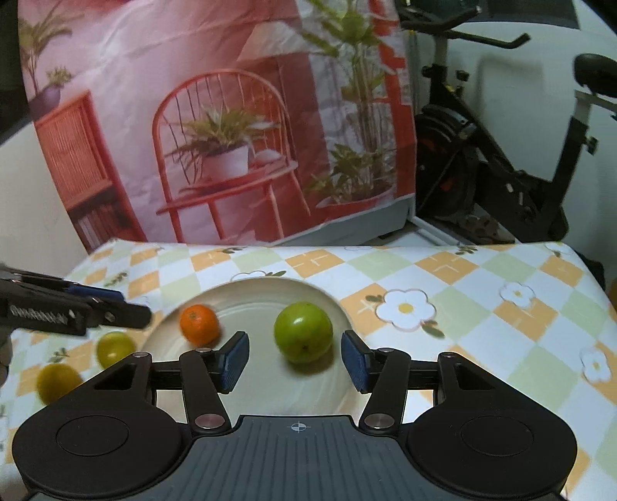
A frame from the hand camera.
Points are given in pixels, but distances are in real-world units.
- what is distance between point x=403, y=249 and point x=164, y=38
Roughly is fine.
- Close to 817 mm.
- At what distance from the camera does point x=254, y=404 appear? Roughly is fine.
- 201 mm, roughly.
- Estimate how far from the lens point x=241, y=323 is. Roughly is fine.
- Roughly 275 mm from the viewpoint.
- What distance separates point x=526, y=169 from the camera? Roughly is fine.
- 851 mm.
